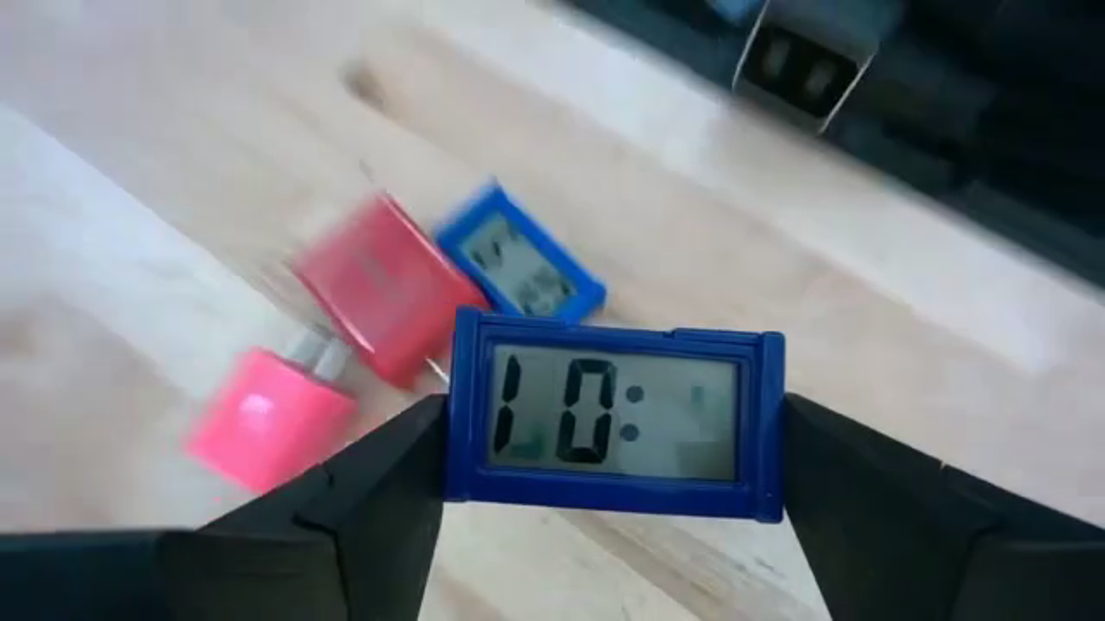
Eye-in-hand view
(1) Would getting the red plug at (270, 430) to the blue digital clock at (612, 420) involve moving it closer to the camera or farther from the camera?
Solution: Closer.
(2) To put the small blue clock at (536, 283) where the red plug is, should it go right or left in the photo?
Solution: Left.
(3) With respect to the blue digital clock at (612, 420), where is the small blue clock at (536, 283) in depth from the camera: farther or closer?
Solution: Farther.
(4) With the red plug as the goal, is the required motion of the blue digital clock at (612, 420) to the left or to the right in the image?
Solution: Left.
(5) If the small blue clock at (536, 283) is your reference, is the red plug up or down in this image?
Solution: Down.
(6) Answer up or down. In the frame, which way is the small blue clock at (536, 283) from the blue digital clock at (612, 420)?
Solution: Up.
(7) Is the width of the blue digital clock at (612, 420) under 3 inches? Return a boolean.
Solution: True
